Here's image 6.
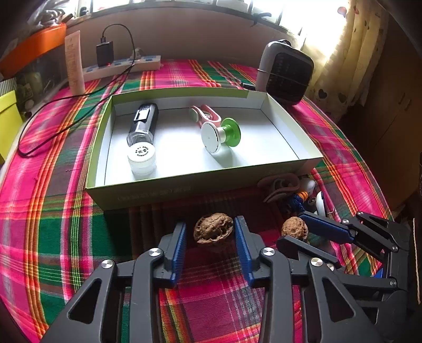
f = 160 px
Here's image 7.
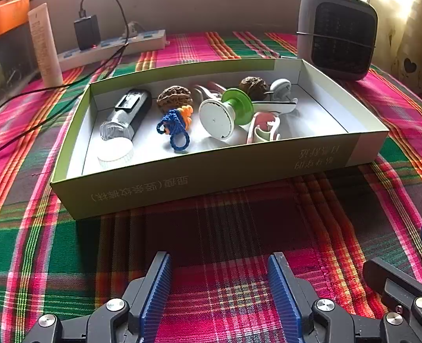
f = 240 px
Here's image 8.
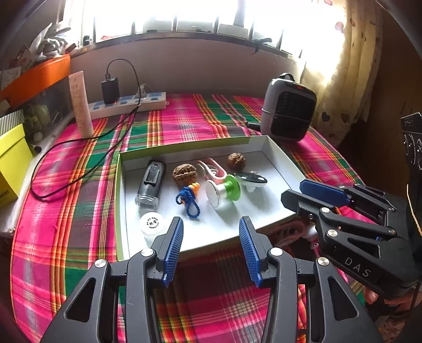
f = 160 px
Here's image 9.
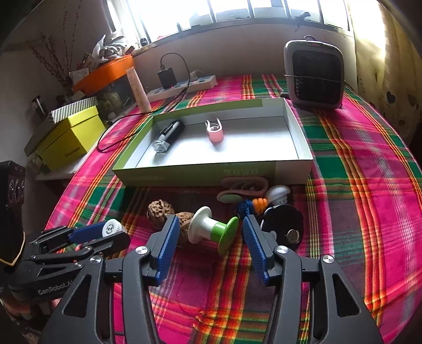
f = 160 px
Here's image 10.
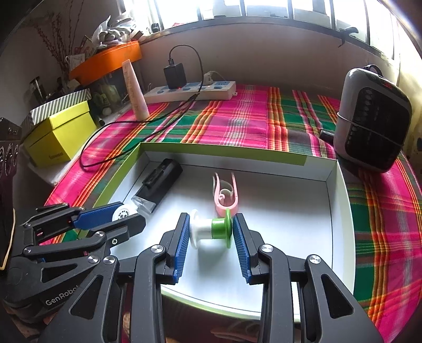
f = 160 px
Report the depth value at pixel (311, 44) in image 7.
27.1 cm
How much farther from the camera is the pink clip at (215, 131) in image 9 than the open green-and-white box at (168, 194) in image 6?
9.6 cm
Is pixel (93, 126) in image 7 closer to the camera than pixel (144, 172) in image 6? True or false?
false
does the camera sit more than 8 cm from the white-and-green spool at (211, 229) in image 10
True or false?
true
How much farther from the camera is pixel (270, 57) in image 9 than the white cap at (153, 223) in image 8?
28.5 cm
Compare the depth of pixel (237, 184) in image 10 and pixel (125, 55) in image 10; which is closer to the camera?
pixel (237, 184) in image 10
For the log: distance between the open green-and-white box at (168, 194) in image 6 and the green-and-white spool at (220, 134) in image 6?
7.9 cm
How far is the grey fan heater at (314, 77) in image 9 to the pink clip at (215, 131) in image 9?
20.6 cm
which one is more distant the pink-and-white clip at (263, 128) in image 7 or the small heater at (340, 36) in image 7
the small heater
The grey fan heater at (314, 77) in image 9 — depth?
19.8 cm
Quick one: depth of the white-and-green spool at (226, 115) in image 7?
17.0 cm
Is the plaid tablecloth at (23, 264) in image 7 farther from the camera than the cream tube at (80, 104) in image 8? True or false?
false
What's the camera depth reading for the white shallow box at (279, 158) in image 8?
24.6 cm
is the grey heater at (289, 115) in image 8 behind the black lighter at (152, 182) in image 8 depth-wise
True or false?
true
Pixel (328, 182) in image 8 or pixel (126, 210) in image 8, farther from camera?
pixel (328, 182) in image 8
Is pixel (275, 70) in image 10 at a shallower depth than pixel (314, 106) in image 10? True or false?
false
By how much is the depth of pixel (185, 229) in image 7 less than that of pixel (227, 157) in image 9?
6.8 cm
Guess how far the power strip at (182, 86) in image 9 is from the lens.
43.9 cm
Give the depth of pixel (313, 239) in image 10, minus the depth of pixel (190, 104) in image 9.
-24.2 cm
